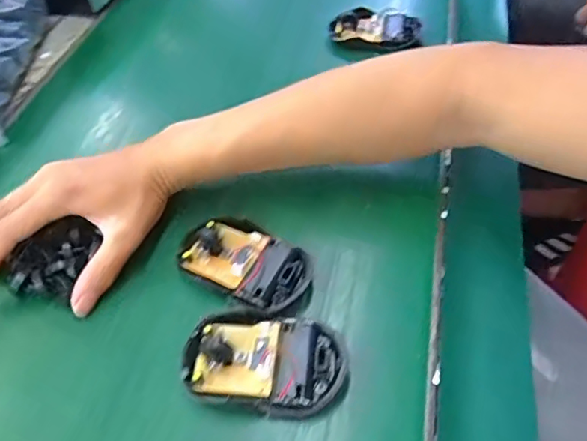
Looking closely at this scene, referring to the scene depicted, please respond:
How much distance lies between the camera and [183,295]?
36.9cm

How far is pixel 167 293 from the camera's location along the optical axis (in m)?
0.371

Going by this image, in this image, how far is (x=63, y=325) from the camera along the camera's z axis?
377mm

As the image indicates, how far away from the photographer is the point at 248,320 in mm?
347

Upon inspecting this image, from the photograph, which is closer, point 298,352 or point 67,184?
point 298,352

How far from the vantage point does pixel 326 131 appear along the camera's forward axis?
368 millimetres

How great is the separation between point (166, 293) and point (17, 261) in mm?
111

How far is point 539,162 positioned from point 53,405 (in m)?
0.336

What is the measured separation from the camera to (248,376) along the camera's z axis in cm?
32.6

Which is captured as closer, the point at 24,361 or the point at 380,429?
the point at 380,429

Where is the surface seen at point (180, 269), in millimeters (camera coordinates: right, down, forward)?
(-78, 33, 378)

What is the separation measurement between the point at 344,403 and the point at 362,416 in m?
0.012

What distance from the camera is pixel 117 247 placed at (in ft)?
1.218

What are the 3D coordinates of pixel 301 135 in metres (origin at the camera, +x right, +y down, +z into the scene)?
(0.006, -0.060, 0.376)

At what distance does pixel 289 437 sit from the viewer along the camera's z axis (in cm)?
31.3

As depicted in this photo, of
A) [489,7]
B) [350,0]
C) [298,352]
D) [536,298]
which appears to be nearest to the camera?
[298,352]

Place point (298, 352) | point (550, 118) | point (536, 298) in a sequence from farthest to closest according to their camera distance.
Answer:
point (536, 298) > point (298, 352) > point (550, 118)

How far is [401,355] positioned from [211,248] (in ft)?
0.470

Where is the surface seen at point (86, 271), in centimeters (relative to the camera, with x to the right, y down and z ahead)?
(-14.0, 3.4, 36.6)

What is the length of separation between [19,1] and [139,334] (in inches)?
16.18

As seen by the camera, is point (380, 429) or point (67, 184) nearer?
point (380, 429)

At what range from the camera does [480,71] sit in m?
0.317

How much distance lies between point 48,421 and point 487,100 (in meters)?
0.332
